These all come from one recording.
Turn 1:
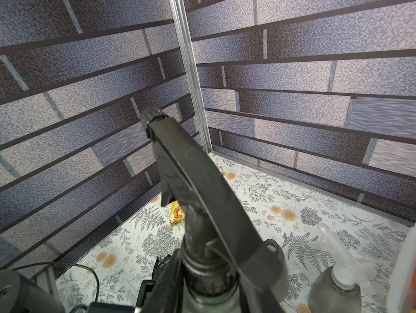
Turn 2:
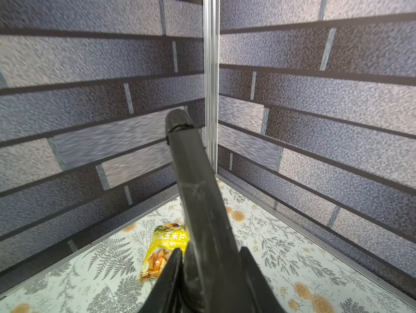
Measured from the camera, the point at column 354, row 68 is 33.8 centimetres away.
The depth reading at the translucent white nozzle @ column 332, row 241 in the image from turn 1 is 26.8 centimetres.
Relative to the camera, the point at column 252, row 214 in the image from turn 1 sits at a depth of 56.7 centimetres.
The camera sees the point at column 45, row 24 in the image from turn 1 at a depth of 41.8 centimetres.
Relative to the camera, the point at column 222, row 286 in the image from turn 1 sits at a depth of 7.8 centimetres.
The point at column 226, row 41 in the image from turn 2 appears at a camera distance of 52.5 centimetres.
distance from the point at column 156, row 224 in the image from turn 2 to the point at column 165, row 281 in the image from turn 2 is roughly 48.6 centimetres
